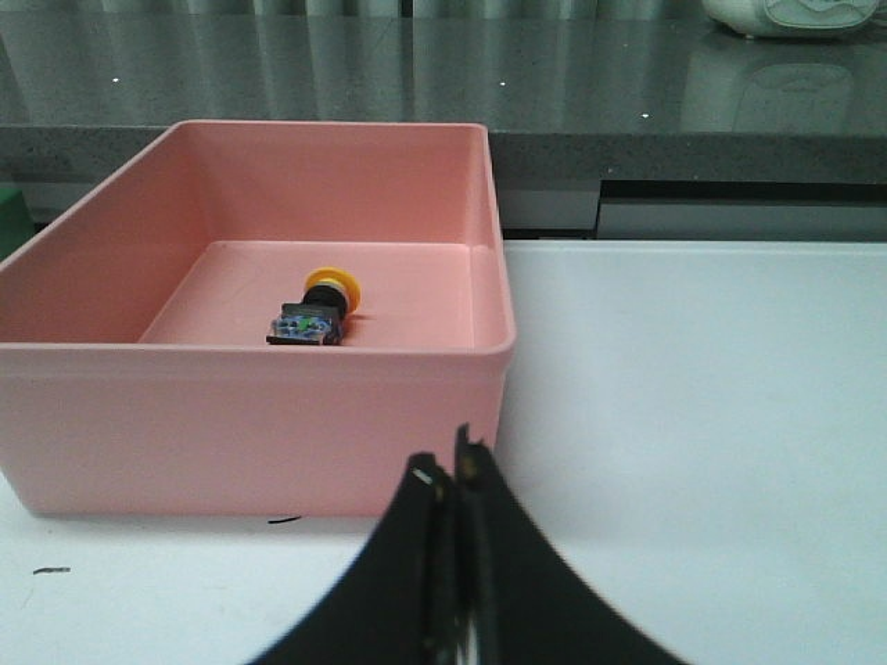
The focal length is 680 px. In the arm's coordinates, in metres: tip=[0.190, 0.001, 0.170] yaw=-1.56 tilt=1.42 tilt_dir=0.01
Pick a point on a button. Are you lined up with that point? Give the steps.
Button: pixel (318, 306)
Going straight down, the gripper lands: below the picture
Error right in the picture ≈ -0.082 m
Error up in the picture ≈ 0.289 m
Picture right, in the arm's axes = (cos(yaw), sin(yaw)) = (cos(-1.56), sin(-1.56)) = (0.011, -1.000)
Picture up, in the arm's axes = (-sin(yaw), cos(yaw)) = (1.000, 0.011)
Move = error right × picture right + error up × picture up = -0.082 × (0.011, -1.000) + 0.289 × (1.000, 0.011) = (0.288, 0.085) m
New position = tip + move = (0.190, 0.001) + (0.288, 0.085) = (0.478, 0.086) m
Length of the move = √(0.288² + 0.085²) = 0.300 m
Lined up (within 0.02 m)? 0.300 ≥ 0.02, so no
